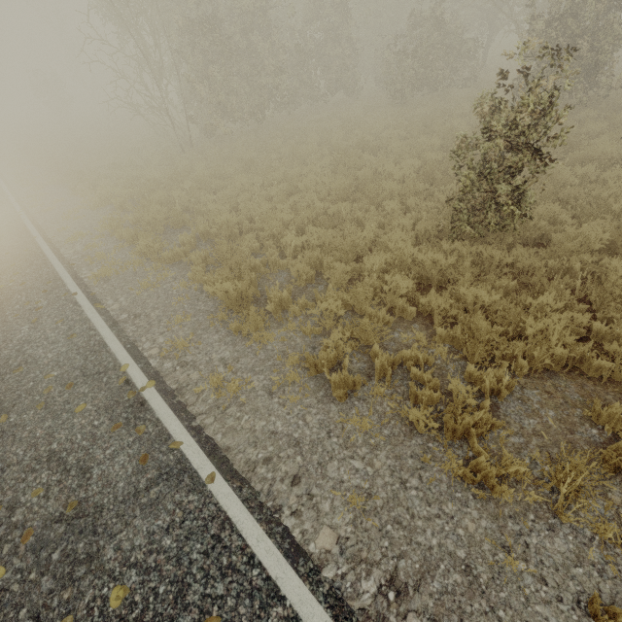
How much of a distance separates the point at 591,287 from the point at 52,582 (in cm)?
762

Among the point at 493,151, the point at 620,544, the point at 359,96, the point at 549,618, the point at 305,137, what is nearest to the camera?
the point at 549,618

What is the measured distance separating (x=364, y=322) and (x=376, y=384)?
880 mm

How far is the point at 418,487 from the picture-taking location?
3.29m

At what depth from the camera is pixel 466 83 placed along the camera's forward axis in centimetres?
1770

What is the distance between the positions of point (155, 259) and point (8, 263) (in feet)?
14.2

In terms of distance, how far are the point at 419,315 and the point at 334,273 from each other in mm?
1763

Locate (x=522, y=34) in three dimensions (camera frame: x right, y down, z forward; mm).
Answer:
(7445, -9738, 10953)

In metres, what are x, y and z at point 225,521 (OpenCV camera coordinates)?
(-0.86, 2.13, 3.15)

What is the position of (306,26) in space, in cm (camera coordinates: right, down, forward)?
(-24, -1584, 1733)

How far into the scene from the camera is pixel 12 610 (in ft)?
9.09

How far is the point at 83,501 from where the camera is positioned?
3432 millimetres

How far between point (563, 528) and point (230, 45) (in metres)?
18.9

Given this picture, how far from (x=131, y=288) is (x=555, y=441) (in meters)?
7.78

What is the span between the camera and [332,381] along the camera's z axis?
4.12 metres

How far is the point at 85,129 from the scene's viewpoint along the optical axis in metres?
25.1

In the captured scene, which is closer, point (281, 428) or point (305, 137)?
point (281, 428)

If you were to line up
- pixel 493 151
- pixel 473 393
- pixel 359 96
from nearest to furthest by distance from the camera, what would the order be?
pixel 473 393 < pixel 493 151 < pixel 359 96

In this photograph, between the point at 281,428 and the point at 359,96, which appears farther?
the point at 359,96

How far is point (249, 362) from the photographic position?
491cm

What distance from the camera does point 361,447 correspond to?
368 cm

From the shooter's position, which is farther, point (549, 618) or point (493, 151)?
point (493, 151)

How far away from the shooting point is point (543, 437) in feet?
11.5
